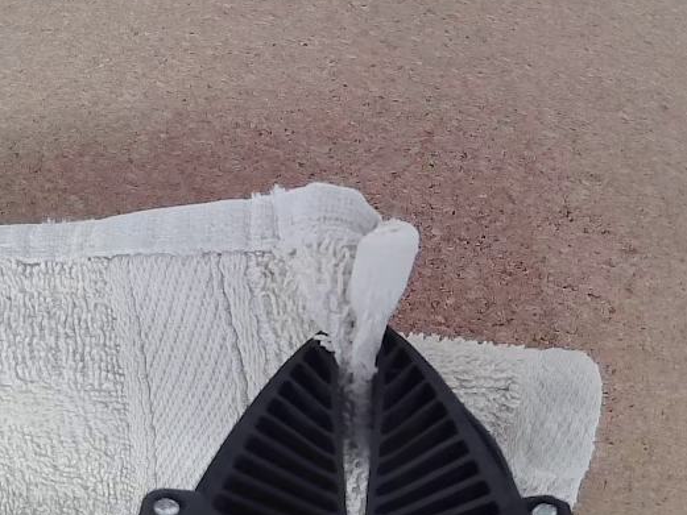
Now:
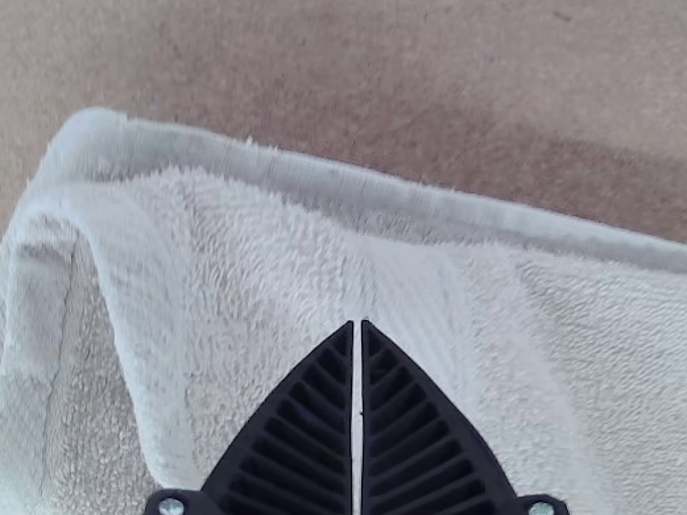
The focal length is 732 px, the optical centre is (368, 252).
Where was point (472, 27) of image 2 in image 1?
[128, 2]
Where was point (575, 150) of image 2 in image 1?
[203, 116]
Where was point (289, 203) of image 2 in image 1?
out of view
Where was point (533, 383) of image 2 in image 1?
[98, 361]
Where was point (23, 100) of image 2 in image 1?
out of view
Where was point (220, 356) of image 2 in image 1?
out of view
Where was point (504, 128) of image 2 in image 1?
[130, 95]
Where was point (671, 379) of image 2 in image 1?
hidden
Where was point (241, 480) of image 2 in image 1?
on the gripper
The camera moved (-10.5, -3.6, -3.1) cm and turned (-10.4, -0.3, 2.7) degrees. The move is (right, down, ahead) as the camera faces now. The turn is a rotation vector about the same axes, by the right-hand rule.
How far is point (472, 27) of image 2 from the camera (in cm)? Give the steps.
Match in image 1: (128, 2)
Lens distortion: too large to triangulate
Depth by eye: about 20.7 cm
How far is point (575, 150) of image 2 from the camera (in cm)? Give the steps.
Match in image 1: (203, 116)
Lens distortion: too large to triangulate
Depth by eye: about 20.4 cm
